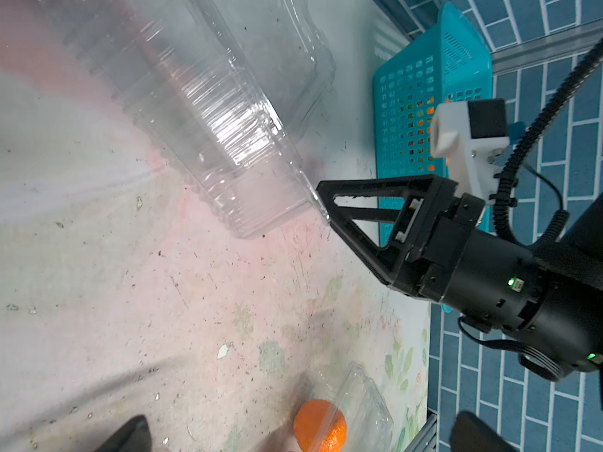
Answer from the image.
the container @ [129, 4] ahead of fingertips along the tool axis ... 7.3 in.
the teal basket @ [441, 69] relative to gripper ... 6.4 in to the right, then 3.7 in up, then 13.5 in forward.
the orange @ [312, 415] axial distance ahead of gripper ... 6.1 in.
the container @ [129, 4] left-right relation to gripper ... Left.
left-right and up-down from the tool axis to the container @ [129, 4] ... 4.5 in to the left, then 5.0 in up.
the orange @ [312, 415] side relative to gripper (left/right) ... Right.
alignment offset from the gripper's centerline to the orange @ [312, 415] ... 0.5 in to the right, then 8.5 in down.
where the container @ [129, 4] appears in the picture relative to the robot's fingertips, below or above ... Above.
